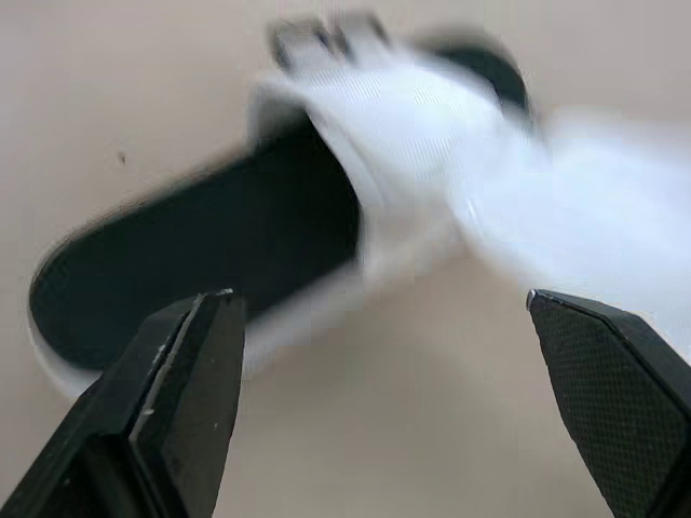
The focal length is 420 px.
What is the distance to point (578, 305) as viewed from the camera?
8.0 centimetres

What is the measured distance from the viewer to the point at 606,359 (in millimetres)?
71

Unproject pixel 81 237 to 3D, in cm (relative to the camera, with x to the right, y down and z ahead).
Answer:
(-9.8, -1.0, 15.6)

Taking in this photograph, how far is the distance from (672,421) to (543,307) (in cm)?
3.8

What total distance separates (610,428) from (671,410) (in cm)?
1.5

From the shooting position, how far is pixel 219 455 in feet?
0.246

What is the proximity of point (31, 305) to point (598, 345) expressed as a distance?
0.543ft

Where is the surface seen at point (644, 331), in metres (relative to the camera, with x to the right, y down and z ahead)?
(0.050, 0.011, 0.070)

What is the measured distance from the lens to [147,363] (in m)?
0.062

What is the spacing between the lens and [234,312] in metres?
0.089

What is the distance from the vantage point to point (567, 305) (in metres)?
0.084

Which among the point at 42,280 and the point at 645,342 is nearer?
the point at 645,342

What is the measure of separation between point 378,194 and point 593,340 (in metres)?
0.074

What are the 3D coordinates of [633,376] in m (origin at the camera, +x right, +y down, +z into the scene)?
(0.044, 0.017, 0.064)

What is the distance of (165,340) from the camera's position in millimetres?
67

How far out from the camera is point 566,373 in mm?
84

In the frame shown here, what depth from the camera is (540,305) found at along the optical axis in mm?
95

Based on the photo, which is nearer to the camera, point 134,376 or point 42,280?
point 134,376
